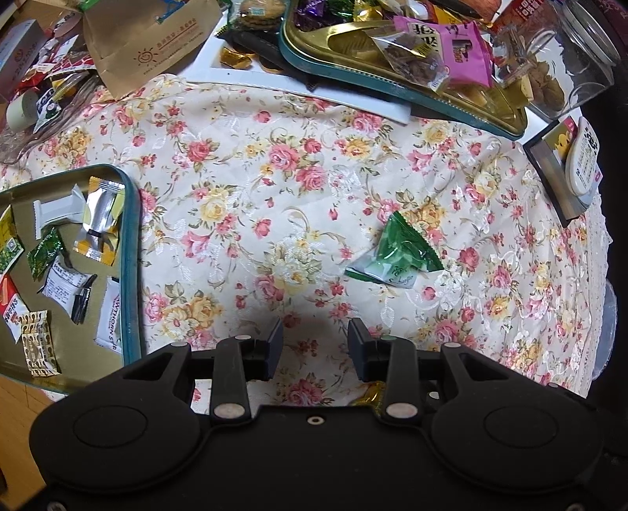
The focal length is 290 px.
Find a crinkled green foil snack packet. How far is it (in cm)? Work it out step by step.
Location: (402, 252)
Edges: (375, 282), (422, 237)
Size in pixels = √((422 - 375)² + (282 - 237)²) = 65 px
True size ≈ 5.1 cm
Depth = focal length × true size / size in pixels = 290 × 5.1 / 65 = 22.8 cm
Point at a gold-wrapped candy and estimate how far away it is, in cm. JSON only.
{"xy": [238, 61], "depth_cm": 22.9}
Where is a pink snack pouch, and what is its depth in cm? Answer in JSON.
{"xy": [461, 46], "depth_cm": 20.5}
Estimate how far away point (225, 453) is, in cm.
4.7
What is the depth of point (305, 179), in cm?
24.0
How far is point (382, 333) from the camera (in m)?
0.24
